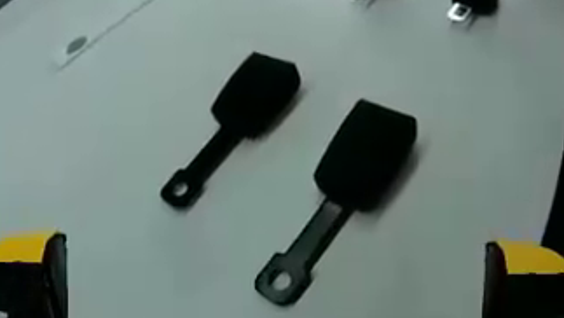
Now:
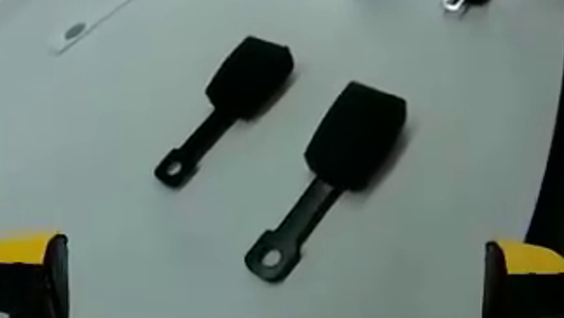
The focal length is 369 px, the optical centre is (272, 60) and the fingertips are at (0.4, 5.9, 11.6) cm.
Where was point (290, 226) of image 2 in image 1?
[300, 248]
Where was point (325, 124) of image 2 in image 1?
[334, 144]
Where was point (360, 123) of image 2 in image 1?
[370, 142]
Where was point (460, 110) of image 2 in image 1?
[469, 126]
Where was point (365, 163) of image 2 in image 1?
[375, 183]
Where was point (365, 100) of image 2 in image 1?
[375, 119]
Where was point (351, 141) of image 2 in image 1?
[360, 161]
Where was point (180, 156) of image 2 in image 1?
[186, 177]
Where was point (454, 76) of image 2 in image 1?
[463, 90]
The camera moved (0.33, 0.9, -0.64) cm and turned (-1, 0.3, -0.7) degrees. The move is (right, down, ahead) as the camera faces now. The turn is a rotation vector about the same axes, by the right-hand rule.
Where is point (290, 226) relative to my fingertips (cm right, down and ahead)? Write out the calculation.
Match in image 1: (300, 248)
Lens distortion: too large to triangulate
Estimated depth ≈ 22.5 cm
Right of the camera ≈ 1.2 cm
Down from the camera ≈ 10.9 cm
Offset = (right, down, depth) − fingertips = (1.2, 10.9, 22.5) − (0.4, 5.9, 11.6) = (0.8, 5.0, 10.9) cm
Between the fingers? no
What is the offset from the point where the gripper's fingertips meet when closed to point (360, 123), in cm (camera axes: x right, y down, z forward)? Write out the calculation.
Match in image 1: (370, 142)
Lens distortion: too large to triangulate
Estimated depth ≈ 24.5 cm
Right of the camera ≈ 6.0 cm
Down from the camera ≈ 4.3 cm
Offset = (right, down, depth) − fingertips = (6.0, 4.3, 24.5) − (0.4, 5.9, 11.6) = (5.6, -1.6, 12.9) cm
Between the fingers? no
